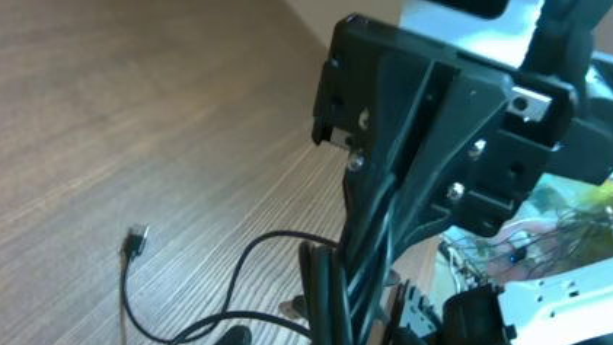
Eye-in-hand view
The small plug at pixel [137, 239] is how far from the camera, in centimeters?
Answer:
42.3 centimeters
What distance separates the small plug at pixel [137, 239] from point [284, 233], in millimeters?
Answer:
185 millimeters
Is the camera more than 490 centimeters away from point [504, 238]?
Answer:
nope
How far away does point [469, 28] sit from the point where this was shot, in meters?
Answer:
0.179 meters
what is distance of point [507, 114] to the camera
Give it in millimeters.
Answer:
190 millimeters
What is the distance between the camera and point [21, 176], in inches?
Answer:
15.2 inches
